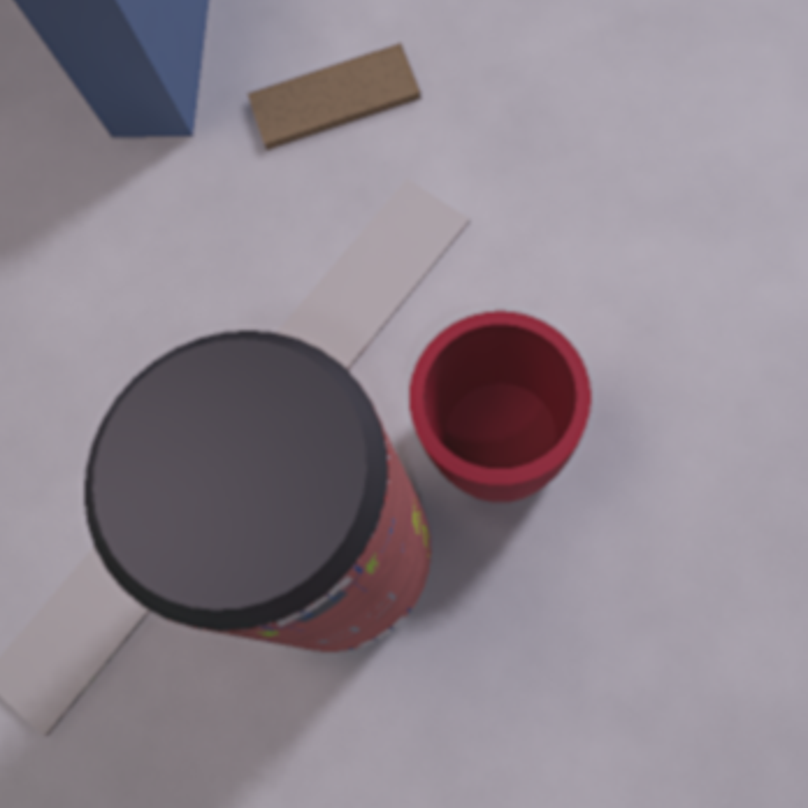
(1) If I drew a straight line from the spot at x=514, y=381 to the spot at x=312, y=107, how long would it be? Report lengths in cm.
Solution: 13.9
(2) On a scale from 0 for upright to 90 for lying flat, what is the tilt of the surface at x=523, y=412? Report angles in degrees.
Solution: 90
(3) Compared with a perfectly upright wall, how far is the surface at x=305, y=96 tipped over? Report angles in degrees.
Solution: 90
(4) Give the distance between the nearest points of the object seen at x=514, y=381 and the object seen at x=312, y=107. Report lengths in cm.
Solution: 11.8
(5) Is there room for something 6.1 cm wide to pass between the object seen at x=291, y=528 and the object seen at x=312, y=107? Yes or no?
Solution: Yes.
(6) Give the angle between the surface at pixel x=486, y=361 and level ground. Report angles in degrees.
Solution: 84
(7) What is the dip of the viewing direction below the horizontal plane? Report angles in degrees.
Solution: 71
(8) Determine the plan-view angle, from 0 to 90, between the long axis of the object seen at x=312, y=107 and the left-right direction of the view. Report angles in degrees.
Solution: 18
